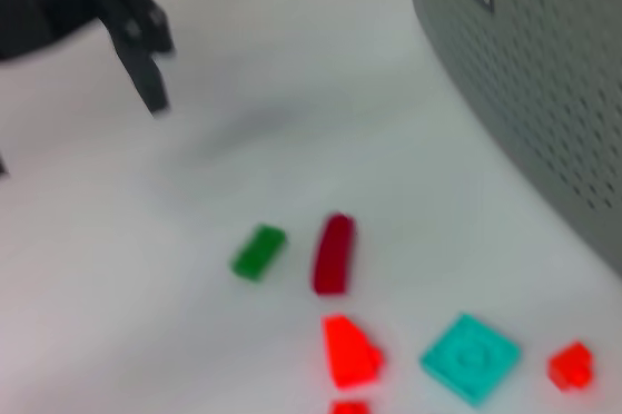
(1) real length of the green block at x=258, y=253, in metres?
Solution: 0.033 m
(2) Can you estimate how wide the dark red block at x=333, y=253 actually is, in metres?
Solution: 0.018 m
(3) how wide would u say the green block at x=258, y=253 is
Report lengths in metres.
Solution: 0.018 m
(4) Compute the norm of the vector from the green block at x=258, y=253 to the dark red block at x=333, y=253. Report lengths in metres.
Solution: 0.043 m
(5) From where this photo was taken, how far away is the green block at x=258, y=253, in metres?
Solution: 0.360 m
